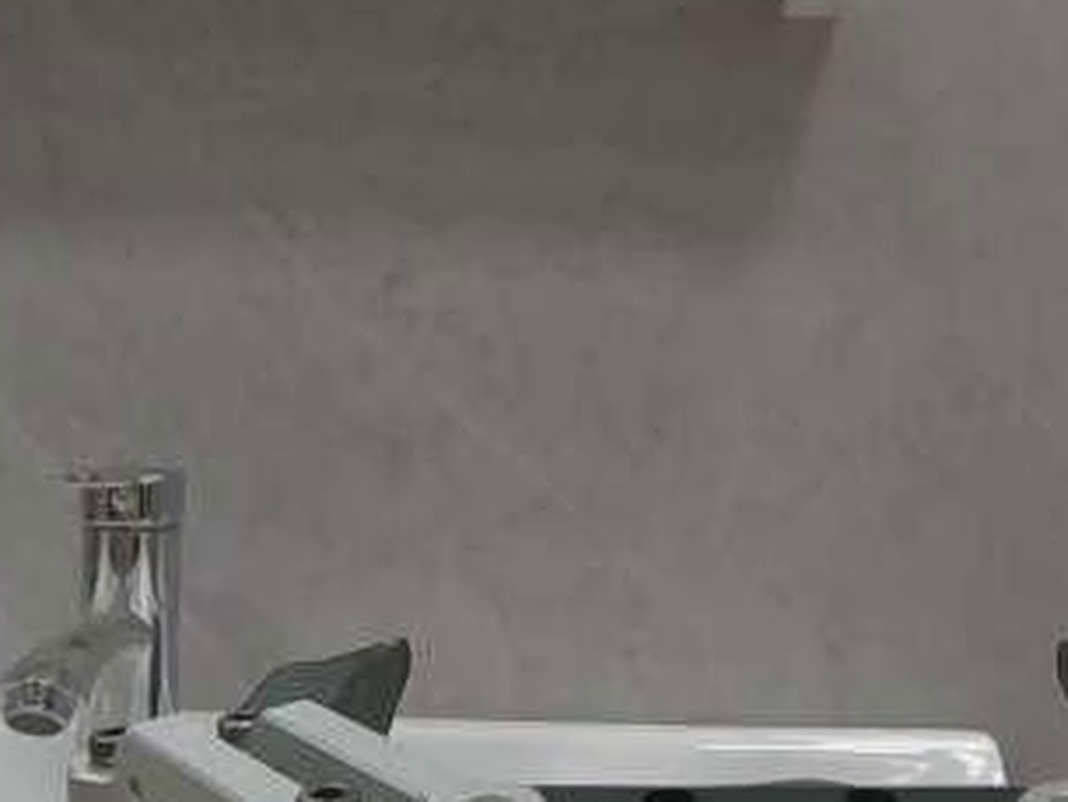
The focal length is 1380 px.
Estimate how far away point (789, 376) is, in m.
0.692
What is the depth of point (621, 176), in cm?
69.2
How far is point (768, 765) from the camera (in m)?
0.665
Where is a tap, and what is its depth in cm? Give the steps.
Location: (138, 509)
Endpoints: (86, 715), (96, 470)
Apparent size = sqrt((96 - 86)**2 + (715 - 470)**2) = 245 px
Actual size ~ 10.6 cm
Distance = focal length * actual size / apparent size = 1380 * 10.6 / 245 = 59.7 cm
